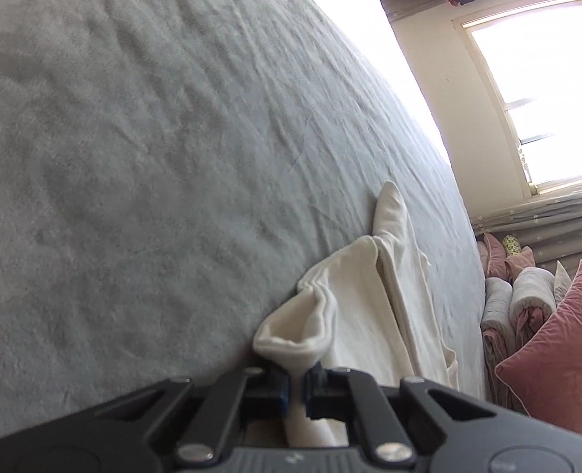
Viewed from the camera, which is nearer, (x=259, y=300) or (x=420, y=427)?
(x=420, y=427)

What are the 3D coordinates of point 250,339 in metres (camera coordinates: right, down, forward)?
(-0.017, 0.044, 0.140)

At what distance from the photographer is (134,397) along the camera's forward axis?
7.6 centimetres

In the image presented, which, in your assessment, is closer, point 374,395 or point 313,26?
point 374,395

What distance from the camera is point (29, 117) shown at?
0.083m

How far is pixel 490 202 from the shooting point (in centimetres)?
220.0

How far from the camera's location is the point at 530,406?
0.679m

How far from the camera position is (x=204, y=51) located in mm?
170

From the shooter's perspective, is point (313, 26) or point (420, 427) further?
point (313, 26)

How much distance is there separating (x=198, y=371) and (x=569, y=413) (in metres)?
1.029

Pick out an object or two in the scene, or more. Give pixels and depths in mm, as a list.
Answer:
- cream-white garment (366, 299): 215 mm
- grey bed cover (116, 158): 110 mm

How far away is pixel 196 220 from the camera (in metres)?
0.135

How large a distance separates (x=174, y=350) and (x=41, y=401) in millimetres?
52

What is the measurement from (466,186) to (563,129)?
3.324 feet

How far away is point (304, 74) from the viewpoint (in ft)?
0.912

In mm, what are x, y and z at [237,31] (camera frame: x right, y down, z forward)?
(-37, -143, 202)

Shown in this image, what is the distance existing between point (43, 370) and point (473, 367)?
0.761m

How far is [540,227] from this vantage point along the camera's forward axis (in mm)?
1943
